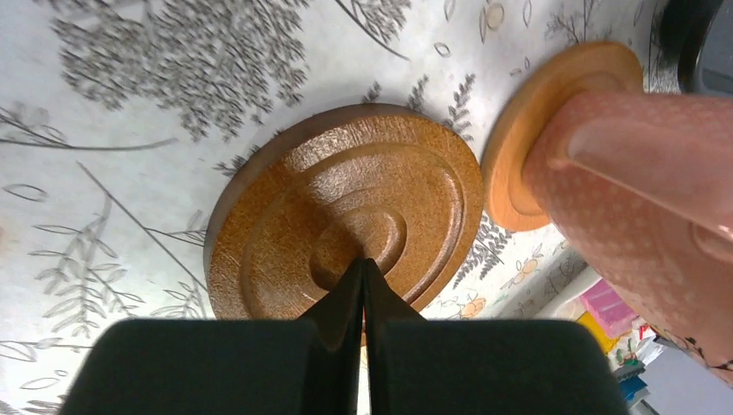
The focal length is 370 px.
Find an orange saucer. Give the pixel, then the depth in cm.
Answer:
(527,130), 14.8 cm

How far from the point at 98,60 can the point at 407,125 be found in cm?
8.1

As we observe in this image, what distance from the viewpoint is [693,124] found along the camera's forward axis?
8.0 cm

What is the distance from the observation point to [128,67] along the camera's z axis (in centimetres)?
8.4

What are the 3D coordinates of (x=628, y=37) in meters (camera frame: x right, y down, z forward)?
(0.110, -0.073, 0.155)

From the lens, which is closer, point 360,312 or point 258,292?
point 360,312

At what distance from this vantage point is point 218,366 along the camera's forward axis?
0.031 metres

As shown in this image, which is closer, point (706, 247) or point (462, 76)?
point (706, 247)

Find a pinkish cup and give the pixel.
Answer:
(640, 199)

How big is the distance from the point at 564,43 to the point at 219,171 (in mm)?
134

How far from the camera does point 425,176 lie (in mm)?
133

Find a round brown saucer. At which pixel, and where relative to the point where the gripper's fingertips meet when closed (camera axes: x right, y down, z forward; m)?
[346, 207], offset (-0.005, -0.020, -0.024)

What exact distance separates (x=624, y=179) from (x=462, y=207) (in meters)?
0.071

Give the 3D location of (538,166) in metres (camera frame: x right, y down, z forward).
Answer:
(0.069, -0.018, 0.151)

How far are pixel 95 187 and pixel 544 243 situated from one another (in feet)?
0.711

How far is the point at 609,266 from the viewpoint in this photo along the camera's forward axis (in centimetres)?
12.5

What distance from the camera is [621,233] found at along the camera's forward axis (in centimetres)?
11.6

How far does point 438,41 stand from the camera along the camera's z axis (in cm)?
11.6

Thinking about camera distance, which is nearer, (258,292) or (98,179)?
(98,179)

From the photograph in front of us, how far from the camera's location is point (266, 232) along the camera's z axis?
11.5 cm
